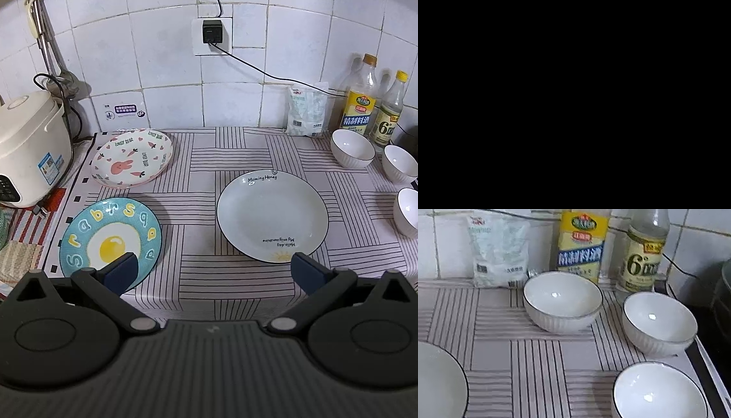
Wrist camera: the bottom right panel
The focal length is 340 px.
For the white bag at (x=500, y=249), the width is 9.4cm.
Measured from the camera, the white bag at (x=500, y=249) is 54.5cm away.
